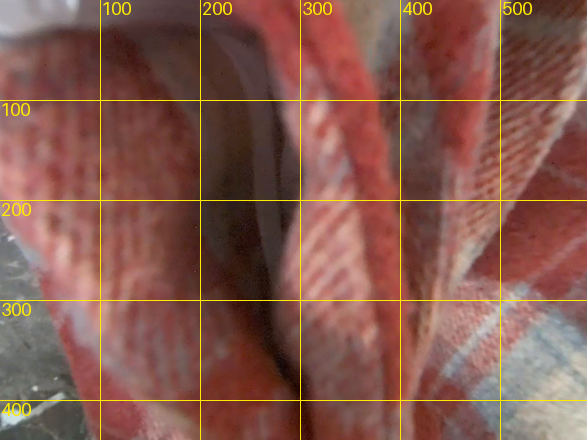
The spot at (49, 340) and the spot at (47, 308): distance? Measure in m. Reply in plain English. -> About 0.013 m apart.
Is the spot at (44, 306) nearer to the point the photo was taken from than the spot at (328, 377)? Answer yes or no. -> no
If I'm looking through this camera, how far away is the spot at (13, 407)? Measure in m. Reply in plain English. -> Its depth is about 0.177 m.
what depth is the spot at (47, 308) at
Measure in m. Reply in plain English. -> Its depth is about 0.165 m.
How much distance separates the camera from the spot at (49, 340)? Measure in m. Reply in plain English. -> Approximately 0.168 m.
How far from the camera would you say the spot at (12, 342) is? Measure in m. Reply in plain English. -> Roughly 0.170 m.
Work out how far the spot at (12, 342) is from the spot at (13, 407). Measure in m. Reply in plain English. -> I'd say 0.027 m.
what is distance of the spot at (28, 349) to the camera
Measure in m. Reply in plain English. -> The spot at (28, 349) sits about 0.170 m away.
